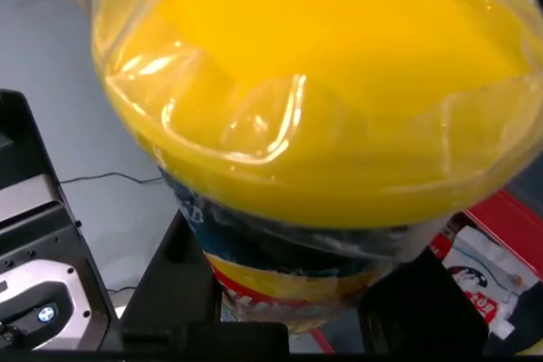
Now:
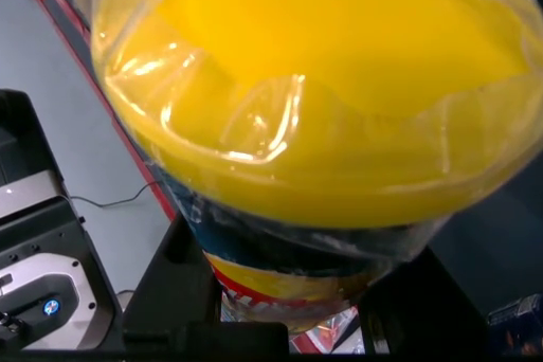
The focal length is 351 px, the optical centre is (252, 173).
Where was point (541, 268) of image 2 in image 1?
out of view
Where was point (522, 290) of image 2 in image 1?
out of view
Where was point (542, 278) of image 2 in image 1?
out of view
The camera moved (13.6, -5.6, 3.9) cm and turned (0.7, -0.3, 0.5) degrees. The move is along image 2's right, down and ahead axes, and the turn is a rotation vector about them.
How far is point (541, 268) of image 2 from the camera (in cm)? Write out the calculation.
Match in image 1: out of view, so can't triangulate
Depth by eye ≈ 26.1 cm
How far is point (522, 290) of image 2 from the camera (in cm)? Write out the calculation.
Match in image 1: out of view, so can't triangulate
Depth by eye ≈ 25.2 cm
